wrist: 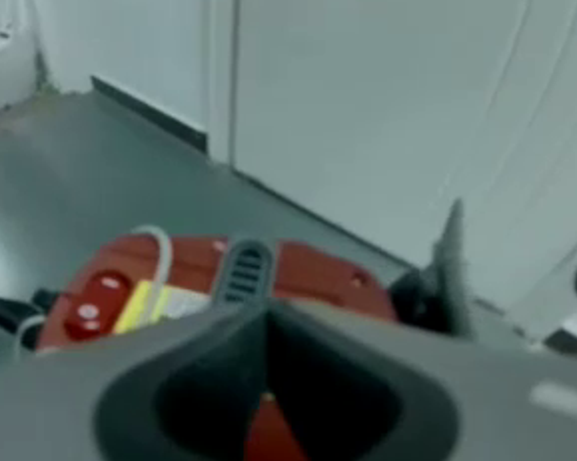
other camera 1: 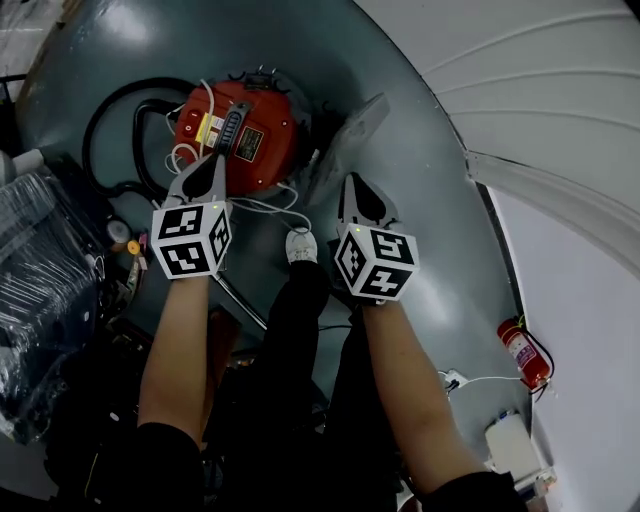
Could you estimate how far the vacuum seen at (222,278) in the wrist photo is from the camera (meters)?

Roughly 0.166 meters

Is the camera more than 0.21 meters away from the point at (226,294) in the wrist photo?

No

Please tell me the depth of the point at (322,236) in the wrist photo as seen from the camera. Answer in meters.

Roughly 0.815 meters

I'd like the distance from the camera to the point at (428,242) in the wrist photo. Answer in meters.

Roughly 0.702 meters

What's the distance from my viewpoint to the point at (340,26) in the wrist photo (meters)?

Roughly 0.488 meters

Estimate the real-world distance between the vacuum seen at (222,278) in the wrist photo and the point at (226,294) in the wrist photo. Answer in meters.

Roughly 0.011 meters

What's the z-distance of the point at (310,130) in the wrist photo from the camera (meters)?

Roughly 0.685 meters

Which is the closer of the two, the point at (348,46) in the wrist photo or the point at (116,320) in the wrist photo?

The point at (116,320) in the wrist photo

